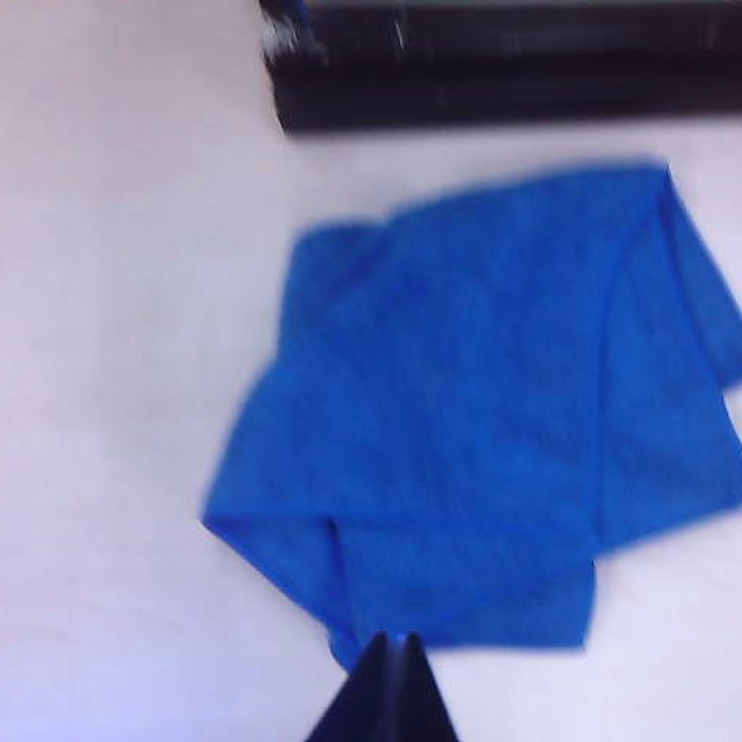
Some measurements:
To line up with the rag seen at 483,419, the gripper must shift right.
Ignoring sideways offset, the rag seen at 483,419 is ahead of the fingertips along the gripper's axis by 17.7cm.
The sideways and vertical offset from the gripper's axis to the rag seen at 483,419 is 1.5cm right and 9.0cm down.
